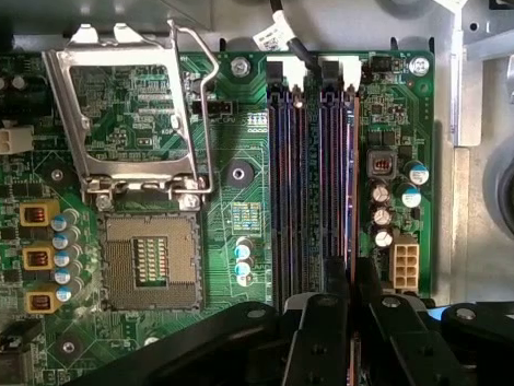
To fit around the open processor socket, the fingers should spread 4.0 cm.
The open processor socket sits 18.0 cm from the camera.
